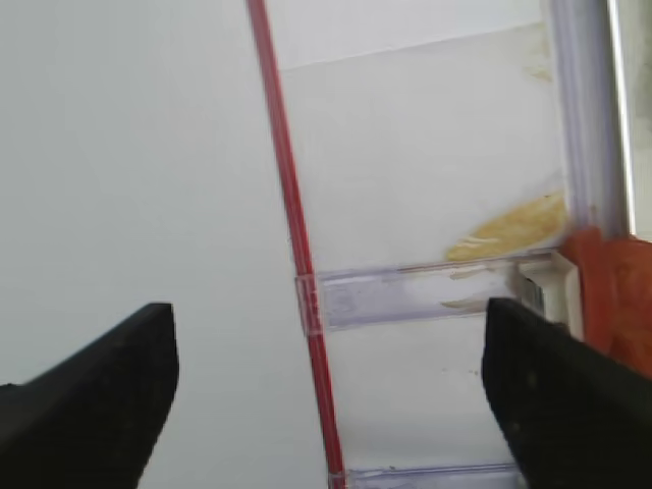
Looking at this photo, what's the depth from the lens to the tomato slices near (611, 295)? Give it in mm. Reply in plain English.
Measured from the camera, the tomato slices near (611, 295) is 244 mm away.

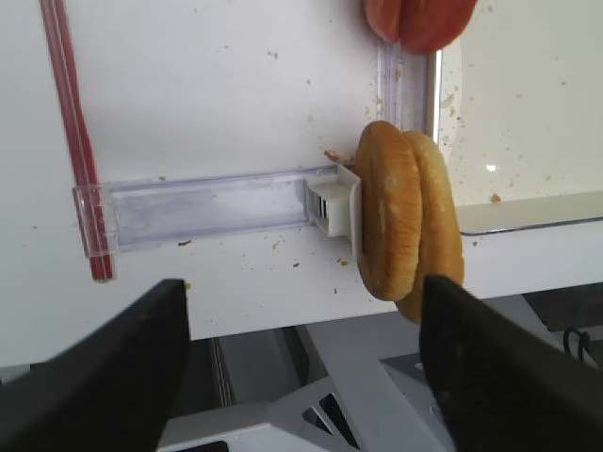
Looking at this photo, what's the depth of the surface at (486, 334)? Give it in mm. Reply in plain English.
Measured from the camera, the surface at (486, 334) is 86 mm away.

